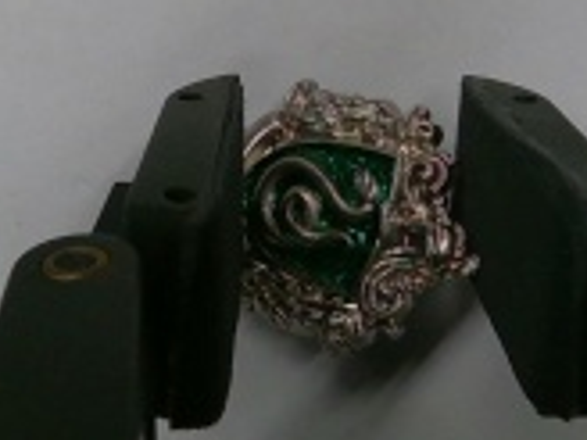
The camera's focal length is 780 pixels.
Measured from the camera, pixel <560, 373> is 8.0 cm away.
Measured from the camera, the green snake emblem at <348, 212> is 9.2 cm away.
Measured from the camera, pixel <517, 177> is 8.3 cm away.
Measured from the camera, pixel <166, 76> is 12.0 cm away.
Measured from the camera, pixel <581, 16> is 11.4 cm away.
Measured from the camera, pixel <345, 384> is 10.9 cm away.
